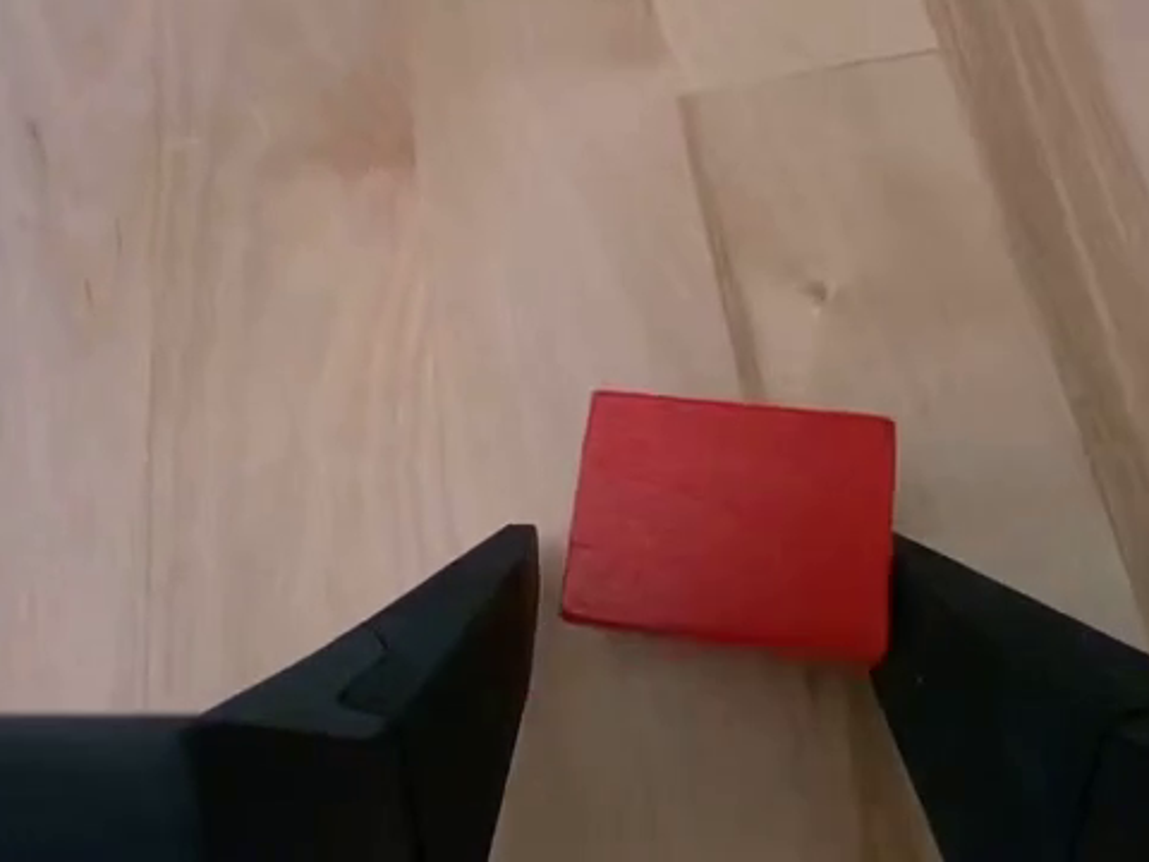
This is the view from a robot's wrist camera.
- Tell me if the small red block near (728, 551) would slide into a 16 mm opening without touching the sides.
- No.
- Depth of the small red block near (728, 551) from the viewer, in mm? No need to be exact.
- That's 90 mm.
